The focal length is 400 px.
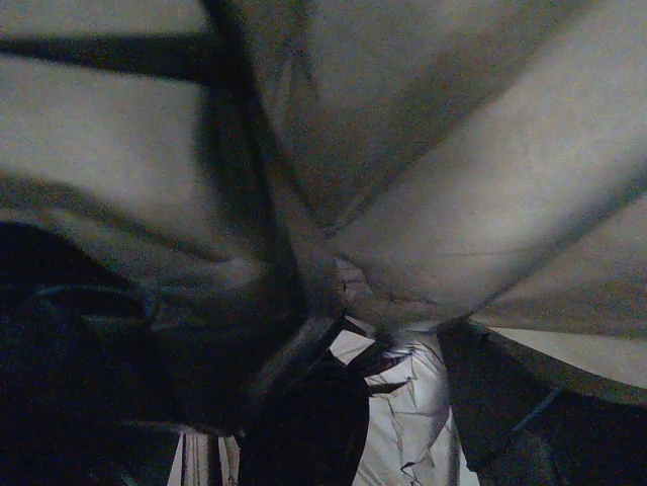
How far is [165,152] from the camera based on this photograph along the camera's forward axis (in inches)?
4.68
